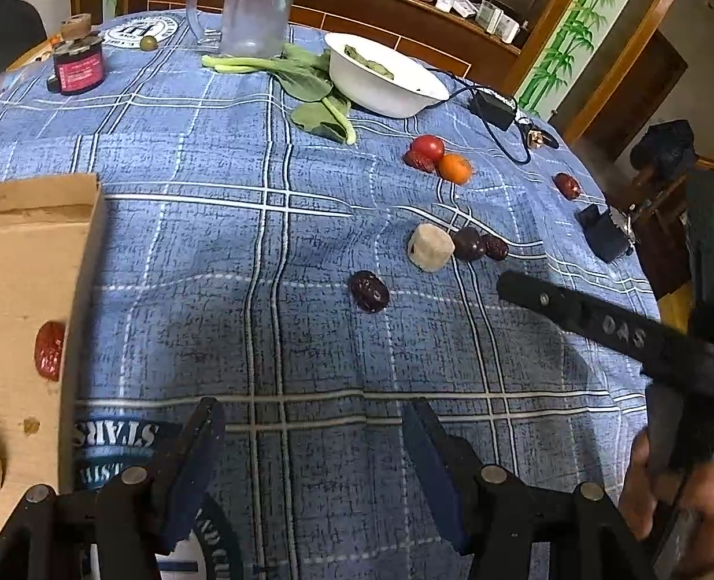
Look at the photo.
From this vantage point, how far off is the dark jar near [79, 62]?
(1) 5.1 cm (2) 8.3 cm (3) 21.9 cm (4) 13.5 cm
(3) 21.9 cm
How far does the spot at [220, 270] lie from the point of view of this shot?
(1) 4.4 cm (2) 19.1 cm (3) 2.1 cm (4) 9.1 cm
(2) 19.1 cm
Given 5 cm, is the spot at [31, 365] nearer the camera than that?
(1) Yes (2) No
(2) No
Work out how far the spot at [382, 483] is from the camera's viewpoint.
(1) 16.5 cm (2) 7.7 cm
(1) 16.5 cm
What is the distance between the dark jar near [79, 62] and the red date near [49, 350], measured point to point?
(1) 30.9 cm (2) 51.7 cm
(1) 30.9 cm
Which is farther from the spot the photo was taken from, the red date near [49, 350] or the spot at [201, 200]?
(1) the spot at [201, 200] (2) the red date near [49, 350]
(1) the spot at [201, 200]
